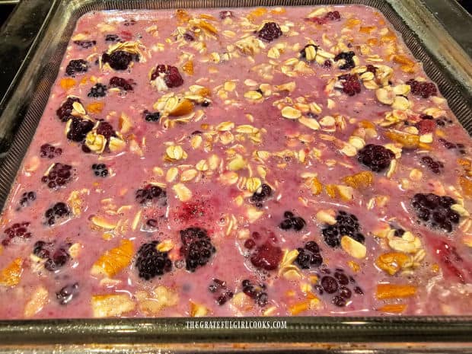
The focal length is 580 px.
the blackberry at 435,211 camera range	28.2 centimeters
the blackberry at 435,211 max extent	2.5 centimeters
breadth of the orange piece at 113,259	1.1 centimeters
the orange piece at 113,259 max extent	2.3 centimeters
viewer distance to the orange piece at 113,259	26.3 centimeters
